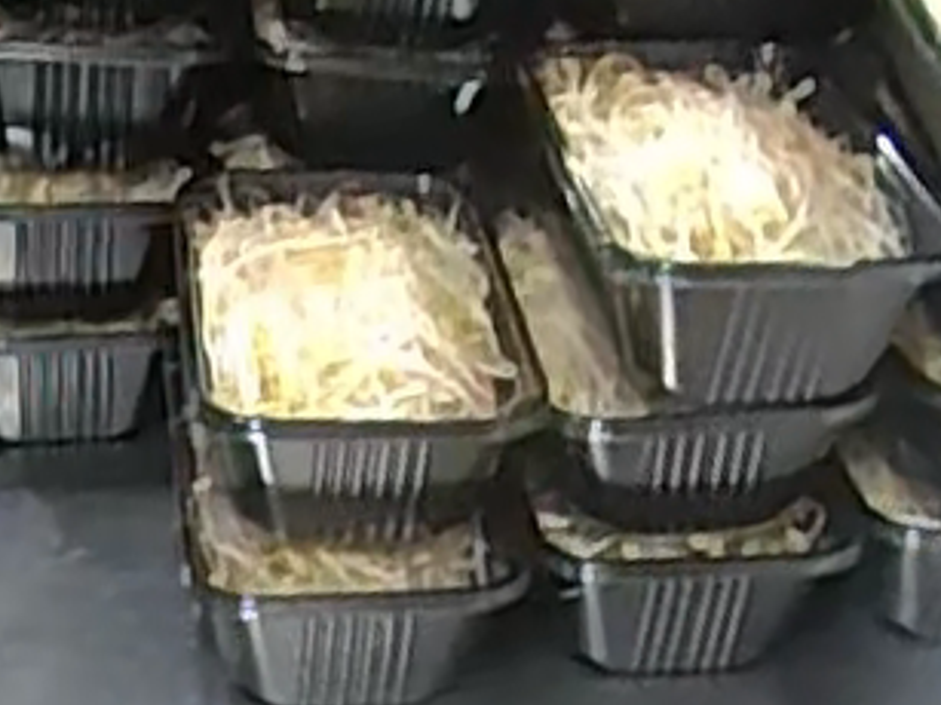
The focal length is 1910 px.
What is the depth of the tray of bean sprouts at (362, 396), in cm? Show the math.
Edges: (181, 354), (533, 354)
True span ≈ 13.1 cm
Span in the image = 533 - 181 = 352 px
Distance from the camera = focal length × true span / span in the image = 1910 × 13.1 / 352 = 71.1 cm
